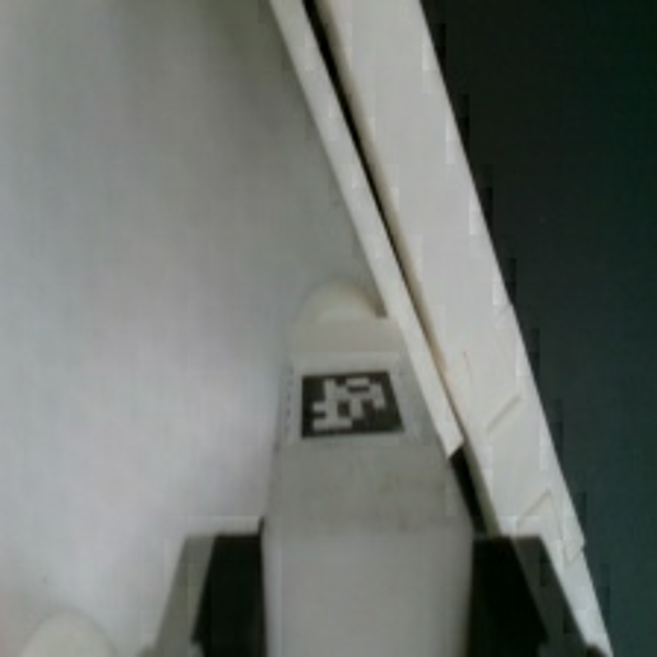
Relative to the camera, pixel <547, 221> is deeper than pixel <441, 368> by 2.4 cm.
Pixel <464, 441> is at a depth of 14.0 cm.
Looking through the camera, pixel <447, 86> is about 15.1 cm away.
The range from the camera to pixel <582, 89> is 15.4 cm.
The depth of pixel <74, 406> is 15.4 cm.
